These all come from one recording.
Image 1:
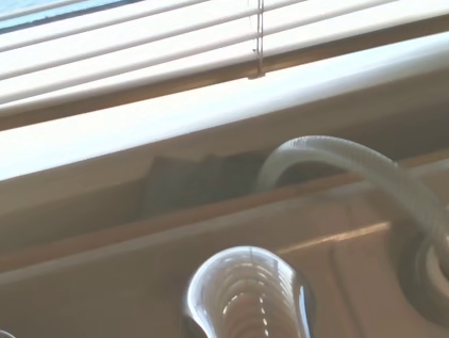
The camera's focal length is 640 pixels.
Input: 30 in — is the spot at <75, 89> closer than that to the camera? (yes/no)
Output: Yes.
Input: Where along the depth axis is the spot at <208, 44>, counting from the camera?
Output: 15.5 in.
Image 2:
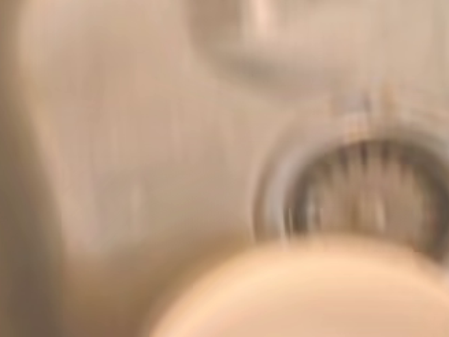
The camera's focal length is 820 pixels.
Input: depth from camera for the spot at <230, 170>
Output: 15.2 in.
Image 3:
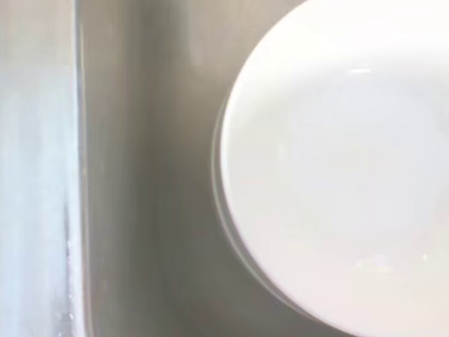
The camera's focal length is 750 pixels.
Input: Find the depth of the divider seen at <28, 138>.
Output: 8.3 in.
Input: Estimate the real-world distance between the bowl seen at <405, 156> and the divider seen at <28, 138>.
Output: 6.9 in.
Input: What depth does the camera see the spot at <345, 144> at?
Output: 12.7 in.
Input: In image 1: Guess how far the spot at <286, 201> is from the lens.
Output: 12.4 in.
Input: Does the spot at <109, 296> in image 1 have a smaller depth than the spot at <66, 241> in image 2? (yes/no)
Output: Yes.
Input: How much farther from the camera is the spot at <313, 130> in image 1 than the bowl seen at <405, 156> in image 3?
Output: 5.5 in.
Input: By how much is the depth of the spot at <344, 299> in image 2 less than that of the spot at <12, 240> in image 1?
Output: 6.9 in.
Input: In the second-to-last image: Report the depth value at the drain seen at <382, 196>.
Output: 15.5 in.
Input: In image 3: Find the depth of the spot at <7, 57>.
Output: 8.3 in.
